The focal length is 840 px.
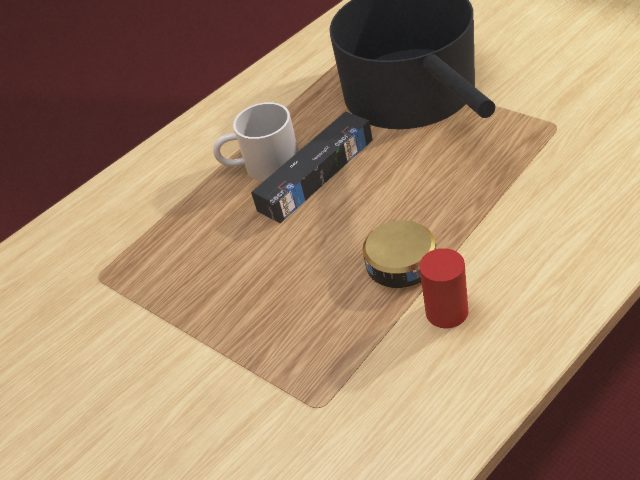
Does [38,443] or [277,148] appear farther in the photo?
[277,148]

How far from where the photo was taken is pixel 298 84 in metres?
1.306

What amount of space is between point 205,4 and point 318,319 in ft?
7.148

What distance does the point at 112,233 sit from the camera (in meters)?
1.138

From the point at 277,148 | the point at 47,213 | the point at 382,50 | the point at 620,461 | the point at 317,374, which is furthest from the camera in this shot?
the point at 620,461

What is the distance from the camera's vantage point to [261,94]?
130.5 centimetres

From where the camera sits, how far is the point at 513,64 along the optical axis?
1.246 m

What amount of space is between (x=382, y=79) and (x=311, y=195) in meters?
0.182

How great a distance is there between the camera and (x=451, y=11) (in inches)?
48.27

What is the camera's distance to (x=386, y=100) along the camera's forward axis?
45.35 inches

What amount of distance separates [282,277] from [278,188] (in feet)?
0.418

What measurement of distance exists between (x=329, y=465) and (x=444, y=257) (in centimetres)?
24.7

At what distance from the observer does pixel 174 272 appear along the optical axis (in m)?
1.064

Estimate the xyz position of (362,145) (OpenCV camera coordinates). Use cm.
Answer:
(5.9, -13.0, 116.3)

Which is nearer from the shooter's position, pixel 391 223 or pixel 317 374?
pixel 317 374

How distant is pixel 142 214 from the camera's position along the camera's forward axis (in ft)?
3.789

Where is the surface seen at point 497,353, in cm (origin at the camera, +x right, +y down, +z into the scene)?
(18.9, 12.1, 89.6)
